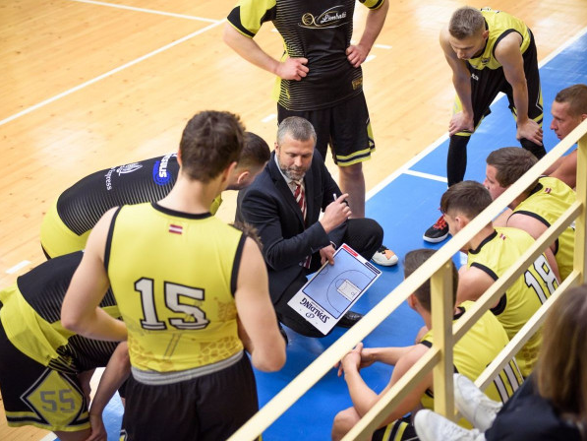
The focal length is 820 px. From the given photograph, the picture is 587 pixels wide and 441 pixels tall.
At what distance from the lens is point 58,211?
4.08 m

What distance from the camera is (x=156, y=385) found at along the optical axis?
2.73m

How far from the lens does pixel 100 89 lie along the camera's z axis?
8.58 metres

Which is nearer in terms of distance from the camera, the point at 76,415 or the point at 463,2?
the point at 76,415

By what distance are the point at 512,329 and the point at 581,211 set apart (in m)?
0.73

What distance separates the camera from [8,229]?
20.3 ft

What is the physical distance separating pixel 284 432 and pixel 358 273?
0.99m

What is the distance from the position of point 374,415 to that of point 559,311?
65cm

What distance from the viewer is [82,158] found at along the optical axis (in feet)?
23.5

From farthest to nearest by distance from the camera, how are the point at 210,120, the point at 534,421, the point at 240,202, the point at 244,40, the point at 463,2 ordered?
the point at 463,2
the point at 244,40
the point at 240,202
the point at 210,120
the point at 534,421

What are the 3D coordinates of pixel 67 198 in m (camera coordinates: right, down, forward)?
(-1.12, -0.11, 4.07)

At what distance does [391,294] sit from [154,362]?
947mm

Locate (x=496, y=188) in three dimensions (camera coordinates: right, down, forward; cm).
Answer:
(110, -17, 440)

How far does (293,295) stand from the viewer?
451 cm

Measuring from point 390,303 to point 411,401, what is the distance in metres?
1.08

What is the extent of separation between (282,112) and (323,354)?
3359 millimetres

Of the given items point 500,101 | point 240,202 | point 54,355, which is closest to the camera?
point 54,355

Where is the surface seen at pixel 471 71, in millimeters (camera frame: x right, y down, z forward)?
(1200, -1004, 5480)

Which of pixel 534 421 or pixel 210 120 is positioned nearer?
pixel 534 421

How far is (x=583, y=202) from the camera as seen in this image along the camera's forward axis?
3118mm

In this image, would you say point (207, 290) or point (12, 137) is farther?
point (12, 137)

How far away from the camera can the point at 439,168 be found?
6368mm

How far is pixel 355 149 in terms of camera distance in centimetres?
527
